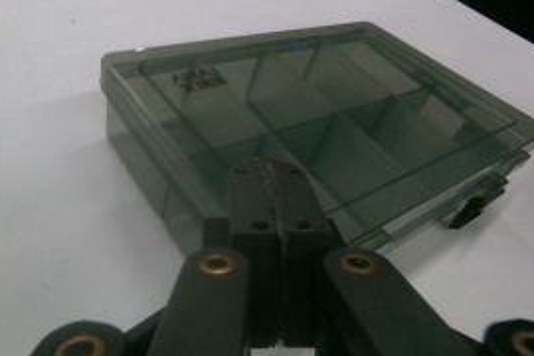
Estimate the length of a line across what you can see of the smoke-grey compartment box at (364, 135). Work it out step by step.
Actual span: about 22.1 cm
Edges: (124, 163), (529, 117)
Span in the image = sqrt((529 - 124)^2 + (163 - 117)^2) = 408 px
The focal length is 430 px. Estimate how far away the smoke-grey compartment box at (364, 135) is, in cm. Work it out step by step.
Depth = focal length * actual span / span in the image = 430 * 22.1 / 408 = 23.3 cm
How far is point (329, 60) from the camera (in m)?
0.264
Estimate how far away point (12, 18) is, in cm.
28.2
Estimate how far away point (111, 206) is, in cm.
19.5
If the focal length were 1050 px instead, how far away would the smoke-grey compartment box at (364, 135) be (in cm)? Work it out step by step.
Depth = focal length * actual span / span in the image = 1050 * 22.1 / 408 = 56.9 cm
